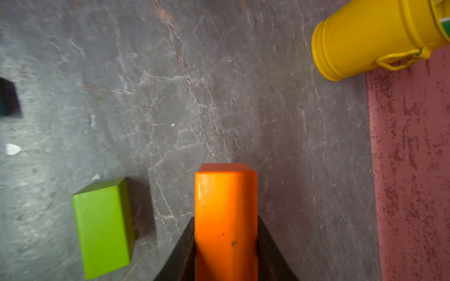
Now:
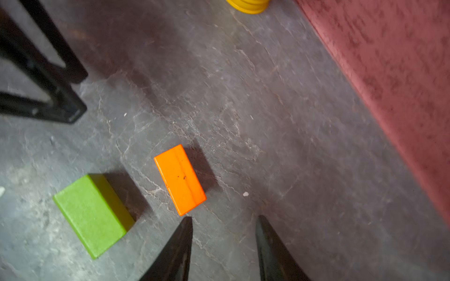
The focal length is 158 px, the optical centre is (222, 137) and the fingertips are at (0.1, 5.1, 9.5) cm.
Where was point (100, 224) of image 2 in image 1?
[108, 243]
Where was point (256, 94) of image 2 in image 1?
[295, 161]
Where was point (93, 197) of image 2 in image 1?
[113, 214]
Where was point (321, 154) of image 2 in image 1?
[322, 244]
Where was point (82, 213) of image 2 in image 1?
[95, 225]
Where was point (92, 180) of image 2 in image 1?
[119, 194]
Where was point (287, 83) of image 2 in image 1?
[326, 163]
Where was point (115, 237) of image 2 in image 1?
[119, 264]
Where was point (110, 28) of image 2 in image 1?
[197, 25]
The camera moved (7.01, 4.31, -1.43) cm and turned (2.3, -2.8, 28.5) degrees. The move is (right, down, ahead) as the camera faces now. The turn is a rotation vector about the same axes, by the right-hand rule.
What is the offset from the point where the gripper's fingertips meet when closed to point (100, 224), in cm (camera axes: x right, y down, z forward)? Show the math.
In image 1: (108, 243)
Lens distortion: small
With the camera's turn undone = (108, 243) rotated by (-2.3, 2.8, -28.5) degrees = (181, 290)
Disparity in x = 181 - 100 = 81 px
Pixels from centre = 181 - 222 = -41 px
Depth = (focal length * move right - pixels from centre * move ahead) / disparity = (158 * 7.01 - (-41) * (-1.43)) / 81 = (1107.58 - 58.63) / 81 = 1048.95 / 81 = 13.0 cm
Right of the camera ~ -10.1 cm
Down from the camera ~ 6.7 cm
From the fingertips = (right, down, depth) - fingertips = (-10.1, 6.7, 13.0) - (0.1, 5.1, 9.5) = (-10.2, 1.6, 3.5) cm
Between the fingers? no
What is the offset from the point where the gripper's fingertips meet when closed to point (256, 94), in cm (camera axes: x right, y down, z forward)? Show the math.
In image 1: (295, 161)
Lens distortion: small
With the camera's turn undone = (295, 161) rotated by (-2.3, 2.8, -28.5) degrees = (309, 127)
Disparity in x = 309 - 256 = 53 px
Pixels from centre = 309 - 222 = 87 px
Depth = (focal length * move right - pixels from centre * move ahead) / disparity = (158 * 7.01 - 87 * (-1.43)) / 53 = (1107.58 - (-124.41)) / 53 = 1231.99 / 53 = 23.2 cm
Right of the camera ~ 4.9 cm
Down from the camera ~ -5.9 cm
From the fingertips = (right, down, depth) - fingertips = (4.9, -5.9, 23.2) - (0.1, 5.1, 9.5) = (4.8, -11.0, 13.7) cm
Between the fingers? no
